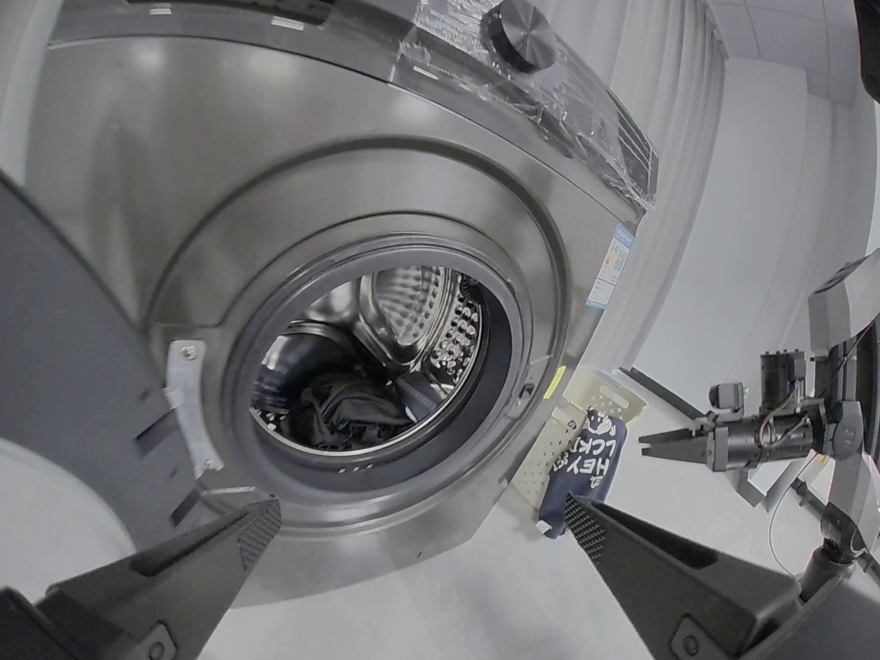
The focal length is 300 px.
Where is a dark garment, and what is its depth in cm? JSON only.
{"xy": [345, 412], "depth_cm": 45.0}
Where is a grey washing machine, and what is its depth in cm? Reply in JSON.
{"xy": [341, 172], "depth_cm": 17.1}
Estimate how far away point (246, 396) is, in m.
0.21
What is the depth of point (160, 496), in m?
0.14
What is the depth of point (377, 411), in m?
0.46
